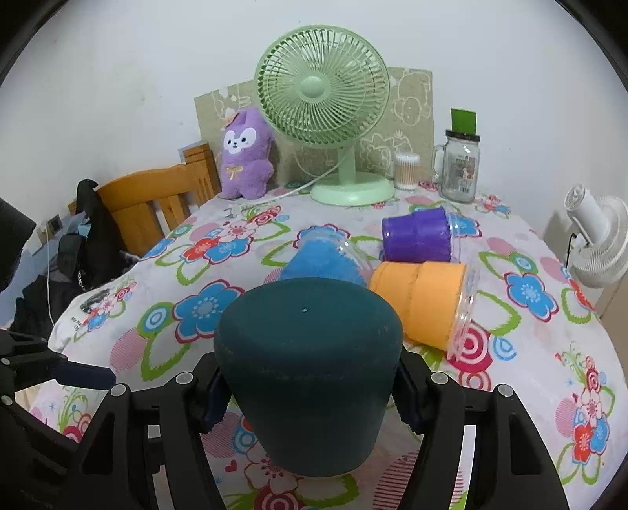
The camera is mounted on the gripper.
### Estimate how far from the lens the green fan at 325,114 is.
31.1 cm

### The purple plush toy at 245,157 is how far from the camera?
48.1 cm

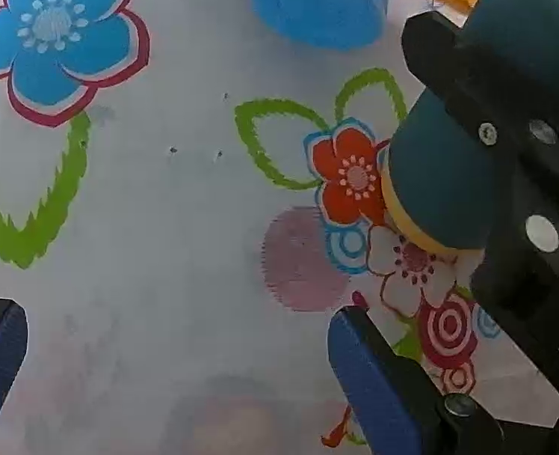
### Estimate how far from the lens the spot at pixel 426,28 is.
10.9 cm

### The flowered tablecloth at 96,200 is how far from the camera?
15.6 cm

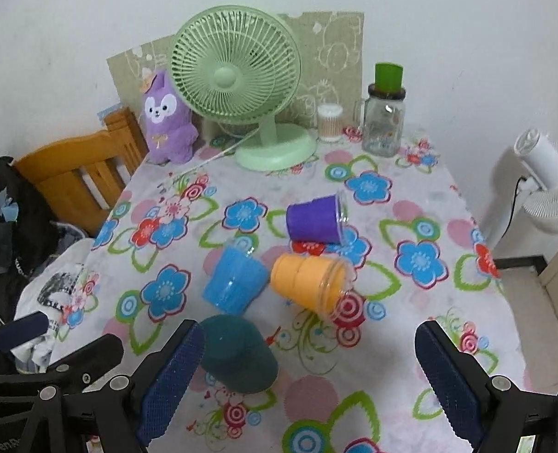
### Estimate how far from the lens the teal cup at 238,357 is.
21.3 cm

### The flowered counter at 421,208 is how far from the camera?
43.8 cm

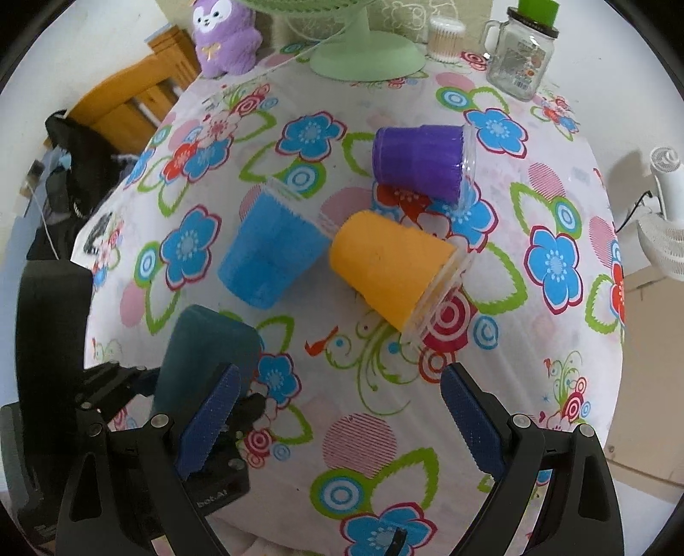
### Estimate how far from the lens the purple cup at 420,165 is.
17.4 cm

### The blue cup at 274,252 is how far from the camera?
16.9 cm

